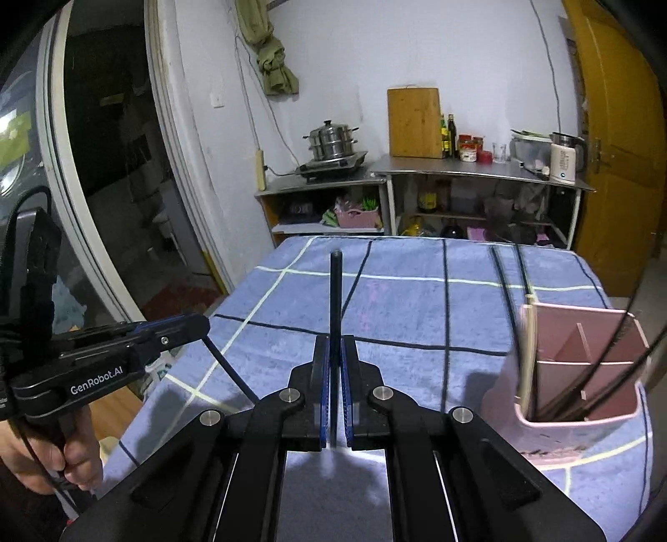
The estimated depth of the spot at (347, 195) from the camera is 1297 mm.
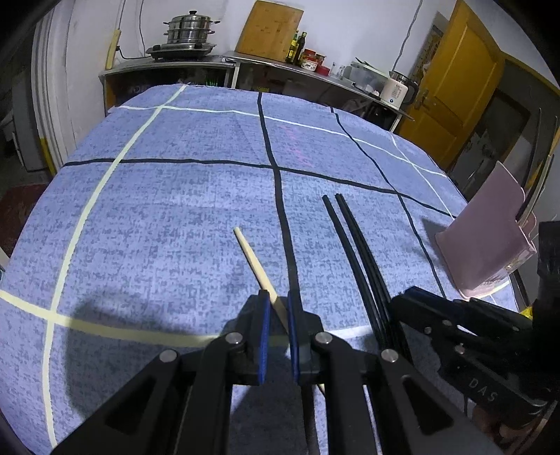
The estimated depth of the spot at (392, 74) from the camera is 844 mm.
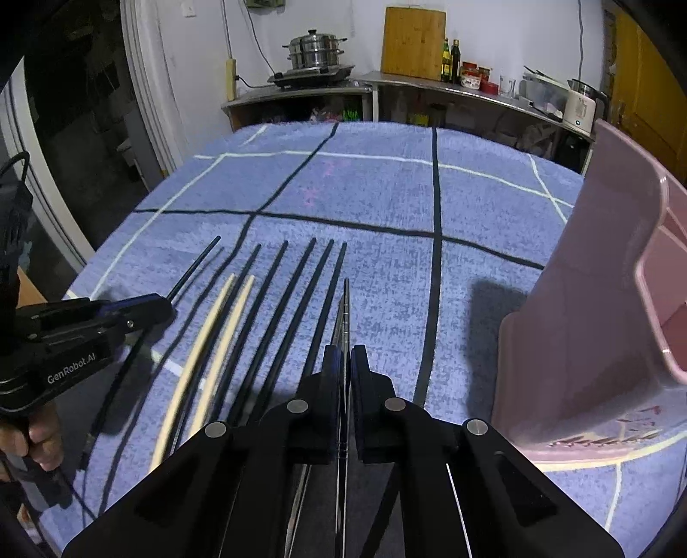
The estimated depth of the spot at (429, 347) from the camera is 145 mm.
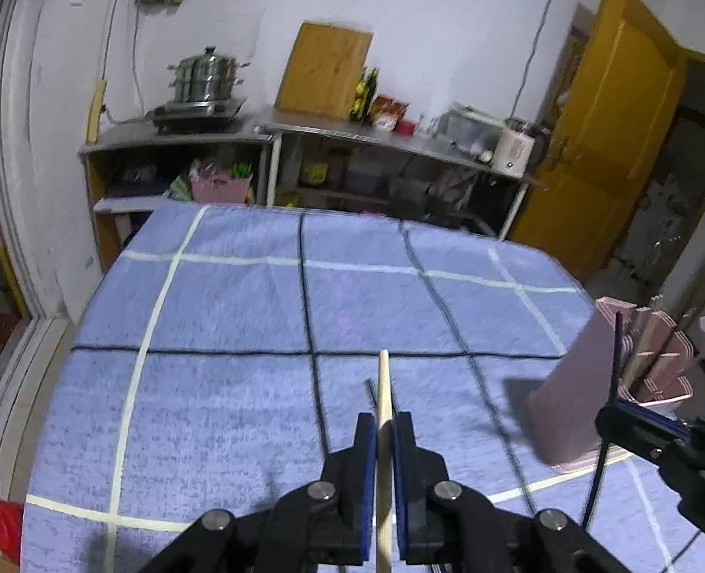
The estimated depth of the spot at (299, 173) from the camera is 1437 mm.
